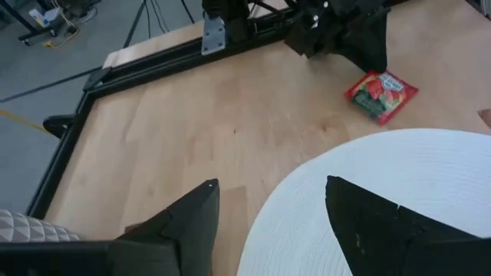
how far is the red tea sachet off the gripper centerline, left or right (cm)? Return JSON. Count right as positive.

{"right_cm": 15.7}

Is the red tea sachet still farther away than 9 centimeters along the line the tool tip is pointing? Return JSON.

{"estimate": true}

